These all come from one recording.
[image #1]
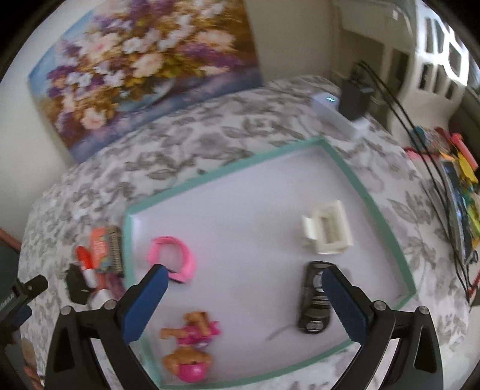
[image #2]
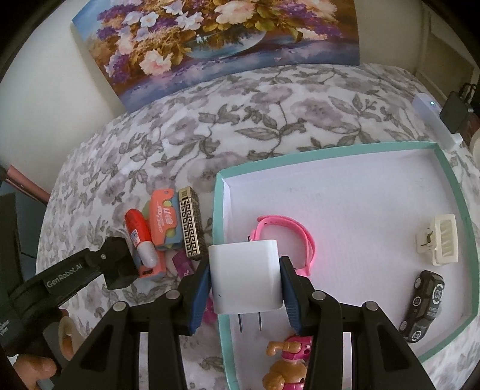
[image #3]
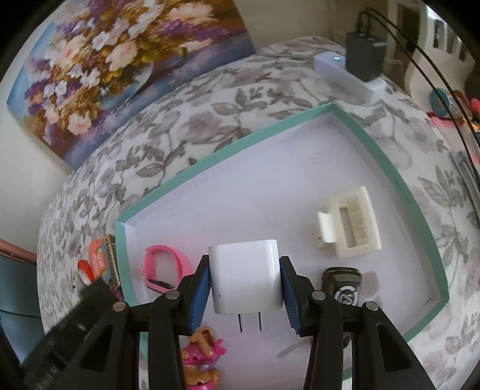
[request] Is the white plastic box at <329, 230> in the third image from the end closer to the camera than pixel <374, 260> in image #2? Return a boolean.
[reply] False
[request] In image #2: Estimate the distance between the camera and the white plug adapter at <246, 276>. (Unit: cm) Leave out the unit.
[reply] 10.1
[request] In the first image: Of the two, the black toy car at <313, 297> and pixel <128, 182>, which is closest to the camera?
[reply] black toy car at <313, 297>
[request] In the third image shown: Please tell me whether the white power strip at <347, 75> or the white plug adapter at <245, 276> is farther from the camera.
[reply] white power strip
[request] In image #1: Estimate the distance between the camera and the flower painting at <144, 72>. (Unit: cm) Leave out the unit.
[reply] 28.3
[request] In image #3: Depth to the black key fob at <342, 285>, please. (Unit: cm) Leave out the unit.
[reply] 10.8
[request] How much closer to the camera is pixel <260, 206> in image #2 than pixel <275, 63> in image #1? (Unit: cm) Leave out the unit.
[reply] 19.8
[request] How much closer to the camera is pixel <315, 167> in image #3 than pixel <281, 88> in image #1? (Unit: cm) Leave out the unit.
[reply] 19.3
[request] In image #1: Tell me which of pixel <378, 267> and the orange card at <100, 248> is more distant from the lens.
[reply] orange card at <100, 248>
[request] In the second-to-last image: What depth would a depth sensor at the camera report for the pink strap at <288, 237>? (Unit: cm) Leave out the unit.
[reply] 16.8
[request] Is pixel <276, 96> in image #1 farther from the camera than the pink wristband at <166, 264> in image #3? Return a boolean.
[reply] True
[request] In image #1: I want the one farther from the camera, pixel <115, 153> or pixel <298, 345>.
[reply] pixel <115, 153>
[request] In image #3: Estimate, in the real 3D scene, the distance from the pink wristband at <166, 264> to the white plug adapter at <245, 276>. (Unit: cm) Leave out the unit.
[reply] 12.1
